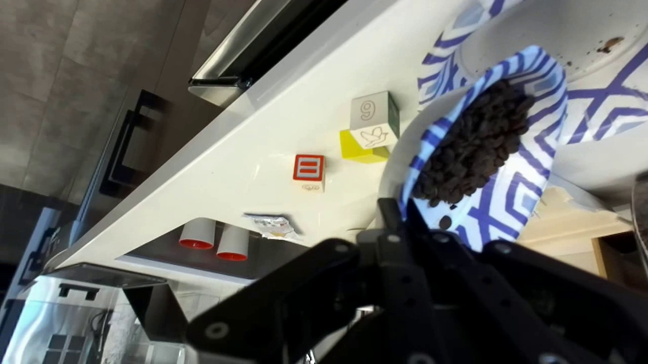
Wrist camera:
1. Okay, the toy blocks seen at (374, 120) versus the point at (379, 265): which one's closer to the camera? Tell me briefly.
The point at (379, 265) is closer.
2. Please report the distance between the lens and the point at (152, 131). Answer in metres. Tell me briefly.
0.859 meters or so.
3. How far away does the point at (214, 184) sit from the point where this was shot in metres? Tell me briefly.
Somewhere near 0.466 meters.
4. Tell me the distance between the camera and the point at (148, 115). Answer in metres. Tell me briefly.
I'd estimate 0.871 meters.
